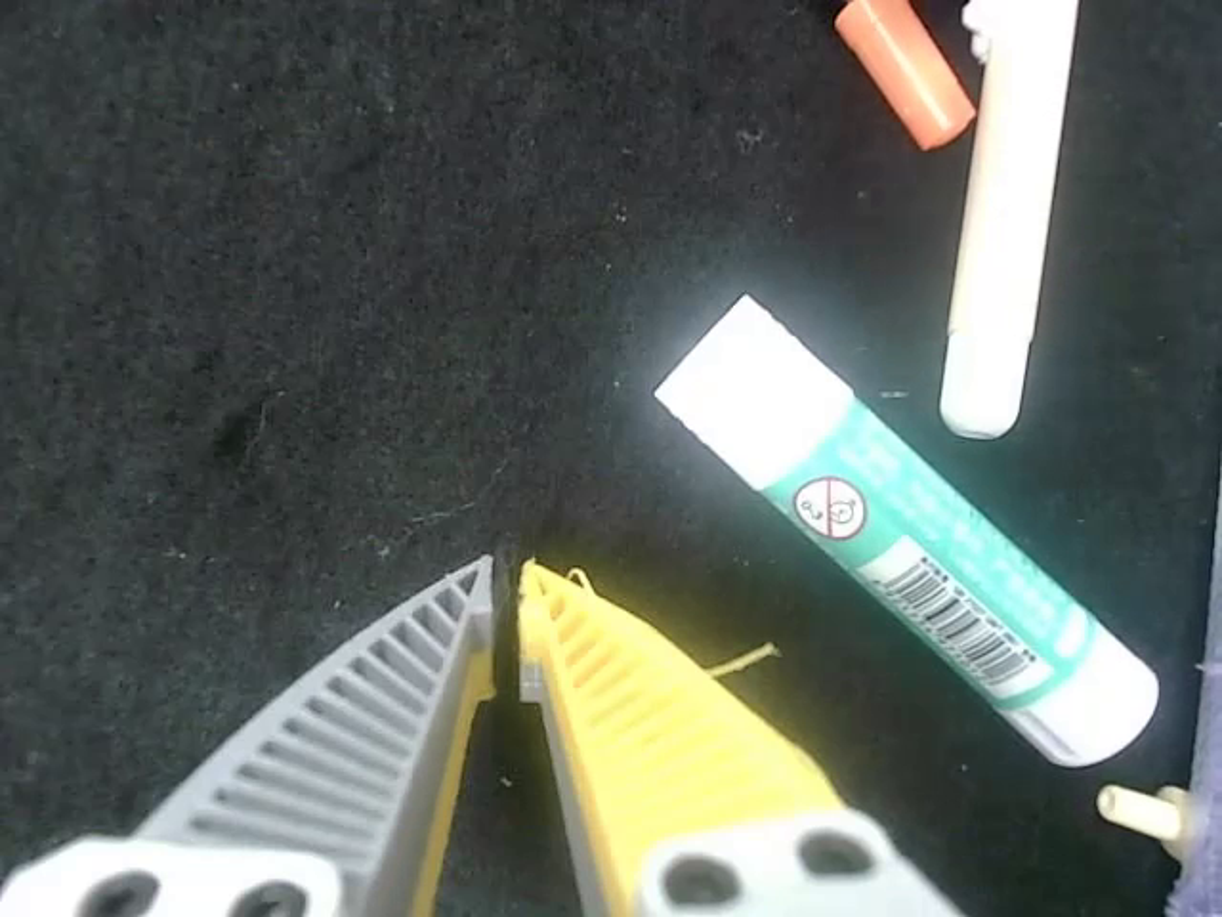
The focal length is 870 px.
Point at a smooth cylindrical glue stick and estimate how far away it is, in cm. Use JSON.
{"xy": [909, 528], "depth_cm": 11.6}
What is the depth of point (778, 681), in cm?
13.6
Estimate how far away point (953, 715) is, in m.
0.137
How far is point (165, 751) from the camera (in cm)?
13.1
